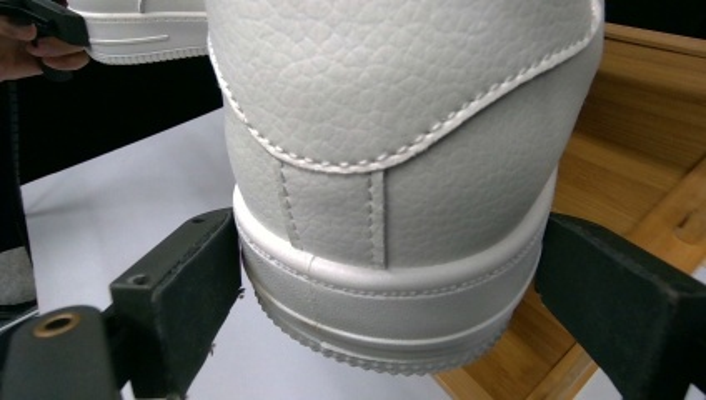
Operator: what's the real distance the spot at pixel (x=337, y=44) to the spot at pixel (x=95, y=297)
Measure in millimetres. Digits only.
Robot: 429
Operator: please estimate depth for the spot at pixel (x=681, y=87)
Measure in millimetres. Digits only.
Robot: 202
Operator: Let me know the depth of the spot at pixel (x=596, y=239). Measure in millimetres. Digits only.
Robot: 77
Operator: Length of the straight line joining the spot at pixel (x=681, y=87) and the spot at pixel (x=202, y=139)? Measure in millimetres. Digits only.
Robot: 564
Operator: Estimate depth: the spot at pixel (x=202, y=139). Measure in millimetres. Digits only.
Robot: 573
